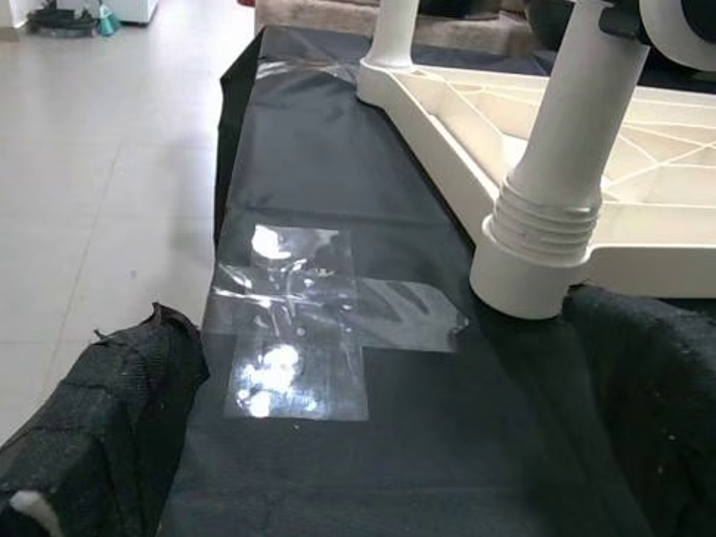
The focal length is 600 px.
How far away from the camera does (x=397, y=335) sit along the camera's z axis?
0.272 metres

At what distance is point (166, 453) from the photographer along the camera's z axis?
0.282ft

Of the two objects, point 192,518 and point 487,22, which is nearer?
point 192,518

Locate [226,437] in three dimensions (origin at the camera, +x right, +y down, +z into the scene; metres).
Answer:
(-0.046, 0.059, 0.209)

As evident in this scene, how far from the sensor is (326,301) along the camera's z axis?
0.286 metres

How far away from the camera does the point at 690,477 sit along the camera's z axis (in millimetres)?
72

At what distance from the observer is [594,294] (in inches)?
3.91

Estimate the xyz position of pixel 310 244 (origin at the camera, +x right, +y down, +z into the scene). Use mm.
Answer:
(-26, -14, 329)

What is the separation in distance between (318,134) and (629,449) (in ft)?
1.352

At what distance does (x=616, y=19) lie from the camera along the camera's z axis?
223mm

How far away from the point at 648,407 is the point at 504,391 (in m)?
0.174

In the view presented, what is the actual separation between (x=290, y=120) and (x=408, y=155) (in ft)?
0.347

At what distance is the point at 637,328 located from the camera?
84mm

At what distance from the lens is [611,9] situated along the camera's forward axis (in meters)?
0.225

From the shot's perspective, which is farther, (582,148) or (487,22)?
(487,22)

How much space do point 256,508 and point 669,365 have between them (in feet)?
0.481

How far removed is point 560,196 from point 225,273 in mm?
163

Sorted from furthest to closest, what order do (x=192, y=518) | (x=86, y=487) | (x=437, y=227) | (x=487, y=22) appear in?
(x=487, y=22)
(x=437, y=227)
(x=192, y=518)
(x=86, y=487)

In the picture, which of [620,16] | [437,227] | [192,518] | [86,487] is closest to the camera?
[86,487]

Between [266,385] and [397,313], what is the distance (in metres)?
0.080

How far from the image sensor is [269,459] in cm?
20.4

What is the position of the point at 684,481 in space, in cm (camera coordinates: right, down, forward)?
(4.0, 2.6, 7.3)

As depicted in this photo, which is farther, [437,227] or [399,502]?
[437,227]
